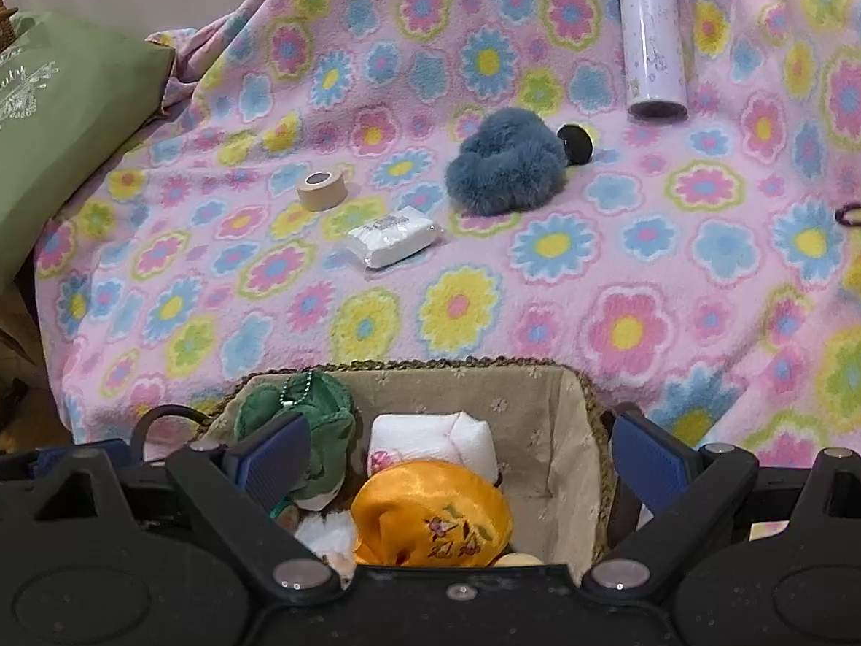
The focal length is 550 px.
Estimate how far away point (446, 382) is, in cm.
33.1
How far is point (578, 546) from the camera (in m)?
0.213
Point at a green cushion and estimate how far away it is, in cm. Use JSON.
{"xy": [47, 79], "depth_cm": 51.0}
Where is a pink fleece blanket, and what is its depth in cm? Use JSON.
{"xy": [691, 270], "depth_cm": 33.6}
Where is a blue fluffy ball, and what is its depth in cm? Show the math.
Pixel: (509, 165)
Edge pixels: (466, 210), (547, 128)
Span in pixels = √((547 - 466)² + (210 - 128)²) = 115 px
True span ≈ 9.7 cm
Depth = focal length × true span / span in pixels = 550 × 9.7 / 115 = 46.4 cm
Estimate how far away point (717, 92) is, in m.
0.469
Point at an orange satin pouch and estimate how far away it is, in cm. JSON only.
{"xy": [423, 511], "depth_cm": 23.9}
